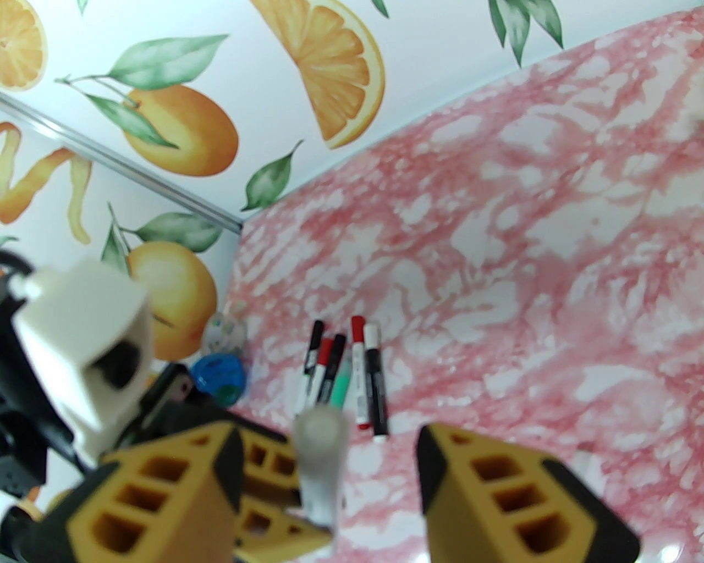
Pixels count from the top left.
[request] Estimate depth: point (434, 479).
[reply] 7.3 cm.
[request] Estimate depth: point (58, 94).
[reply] 53.2 cm.
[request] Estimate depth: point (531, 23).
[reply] 35.3 cm.
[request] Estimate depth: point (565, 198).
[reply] 31.1 cm.
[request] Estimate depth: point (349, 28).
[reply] 43.1 cm.
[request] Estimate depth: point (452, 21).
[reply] 38.9 cm.
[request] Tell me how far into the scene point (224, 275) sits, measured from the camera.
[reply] 90.0 cm.
